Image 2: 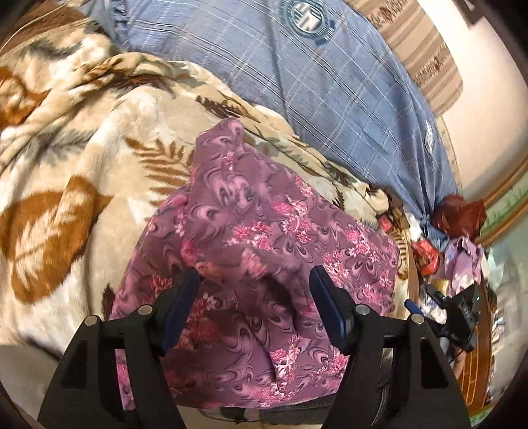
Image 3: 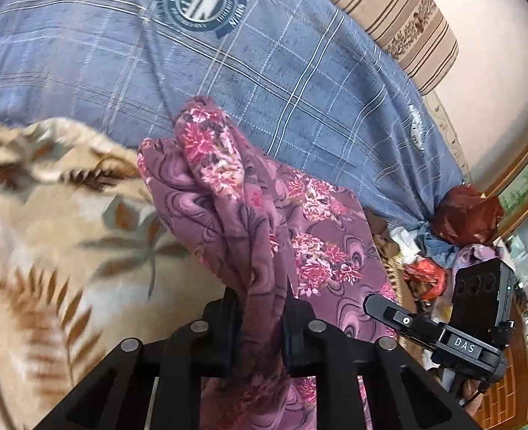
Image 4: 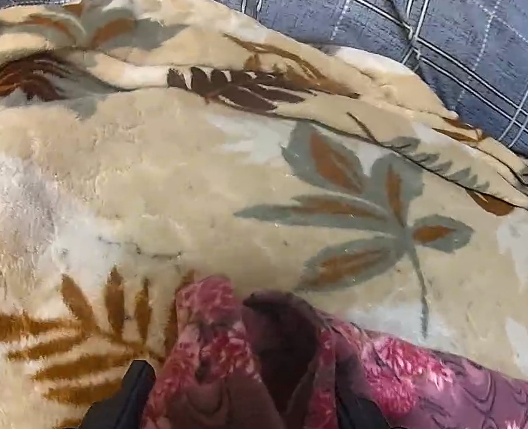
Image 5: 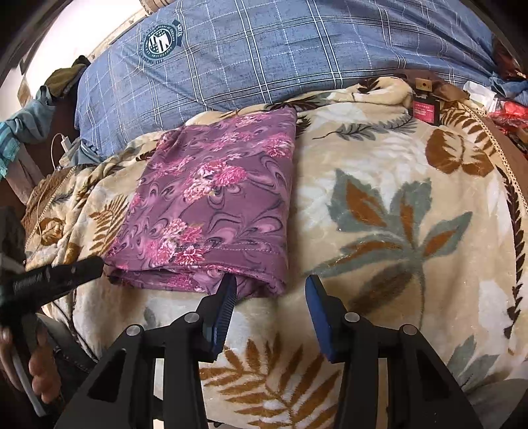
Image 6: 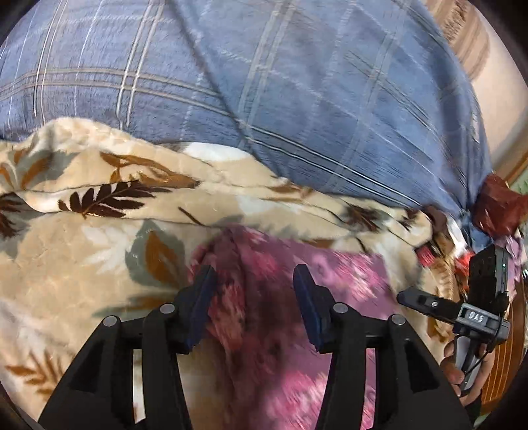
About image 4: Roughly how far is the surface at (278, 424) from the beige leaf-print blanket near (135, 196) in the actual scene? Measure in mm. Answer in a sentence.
I'd say 133 millimeters.

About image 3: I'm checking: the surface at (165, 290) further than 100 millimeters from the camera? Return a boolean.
True

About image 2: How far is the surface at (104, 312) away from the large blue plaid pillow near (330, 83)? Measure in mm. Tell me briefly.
579 millimeters

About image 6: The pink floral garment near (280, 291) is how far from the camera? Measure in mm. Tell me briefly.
Estimated at 132 millimeters.

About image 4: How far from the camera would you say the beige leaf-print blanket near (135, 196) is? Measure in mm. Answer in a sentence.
I'd estimate 173 millimeters.

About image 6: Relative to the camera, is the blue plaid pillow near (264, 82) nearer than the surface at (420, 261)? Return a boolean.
True

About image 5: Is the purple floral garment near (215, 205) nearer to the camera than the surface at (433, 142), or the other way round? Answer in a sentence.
The purple floral garment near (215, 205) is closest.

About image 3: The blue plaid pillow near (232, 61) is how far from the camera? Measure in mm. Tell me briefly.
Looks like 315 millimeters.

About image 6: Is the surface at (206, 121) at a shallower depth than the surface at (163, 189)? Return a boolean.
False

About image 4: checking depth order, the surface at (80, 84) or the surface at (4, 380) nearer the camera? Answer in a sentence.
It looks like the surface at (4, 380) is nearer.

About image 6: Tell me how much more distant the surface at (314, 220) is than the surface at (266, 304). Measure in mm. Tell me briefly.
About 120 millimeters further away.

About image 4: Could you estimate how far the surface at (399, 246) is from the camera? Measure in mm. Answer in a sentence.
It's 205 millimeters away.

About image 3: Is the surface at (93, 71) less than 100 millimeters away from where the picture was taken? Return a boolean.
False

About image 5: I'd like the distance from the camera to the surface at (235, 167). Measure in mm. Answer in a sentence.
The camera is 171 millimeters from the surface at (235, 167).

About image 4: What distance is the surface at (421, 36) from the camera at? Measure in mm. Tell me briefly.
276 millimeters.

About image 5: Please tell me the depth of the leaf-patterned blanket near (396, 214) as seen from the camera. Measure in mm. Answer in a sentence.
I'd say 155 millimeters.

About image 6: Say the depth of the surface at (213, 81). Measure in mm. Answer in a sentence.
I'd say 181 millimeters.

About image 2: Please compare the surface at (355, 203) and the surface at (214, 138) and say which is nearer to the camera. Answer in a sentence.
That would be the surface at (214, 138).

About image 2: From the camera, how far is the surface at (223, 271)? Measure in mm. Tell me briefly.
Roughly 164 millimeters from the viewpoint.

